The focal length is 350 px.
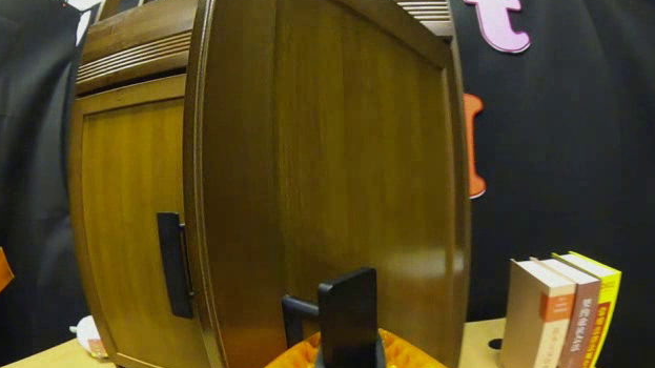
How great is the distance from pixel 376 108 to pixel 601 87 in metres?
0.913

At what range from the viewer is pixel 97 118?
0.402 m

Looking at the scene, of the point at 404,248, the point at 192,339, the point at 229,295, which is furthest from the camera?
the point at 192,339

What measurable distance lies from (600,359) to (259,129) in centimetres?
118.2

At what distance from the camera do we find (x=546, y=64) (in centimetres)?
73.4

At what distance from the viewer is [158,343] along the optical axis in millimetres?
394

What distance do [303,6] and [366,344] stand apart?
0.198m

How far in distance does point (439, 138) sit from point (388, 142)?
90 millimetres

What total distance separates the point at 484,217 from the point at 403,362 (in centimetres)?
76.3

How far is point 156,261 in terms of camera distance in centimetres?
38.7

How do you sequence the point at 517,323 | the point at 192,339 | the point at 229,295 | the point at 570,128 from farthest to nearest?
1. the point at 570,128
2. the point at 517,323
3. the point at 192,339
4. the point at 229,295

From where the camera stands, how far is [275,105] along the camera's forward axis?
0.159m

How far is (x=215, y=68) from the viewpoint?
13.0 centimetres

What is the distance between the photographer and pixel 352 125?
0.205 metres

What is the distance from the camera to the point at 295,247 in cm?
16.5

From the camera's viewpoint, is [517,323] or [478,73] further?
[478,73]

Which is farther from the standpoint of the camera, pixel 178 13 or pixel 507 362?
pixel 507 362

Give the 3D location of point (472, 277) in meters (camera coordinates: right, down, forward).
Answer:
(0.371, 0.275, 0.781)

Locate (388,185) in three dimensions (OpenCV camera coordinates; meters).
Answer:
(0.043, 0.001, 0.233)

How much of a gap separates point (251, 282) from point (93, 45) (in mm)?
542

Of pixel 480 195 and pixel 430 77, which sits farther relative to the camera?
pixel 480 195

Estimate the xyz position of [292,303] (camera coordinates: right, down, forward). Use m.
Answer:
(-0.017, 0.066, 0.154)

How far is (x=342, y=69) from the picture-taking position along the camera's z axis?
0.647ft
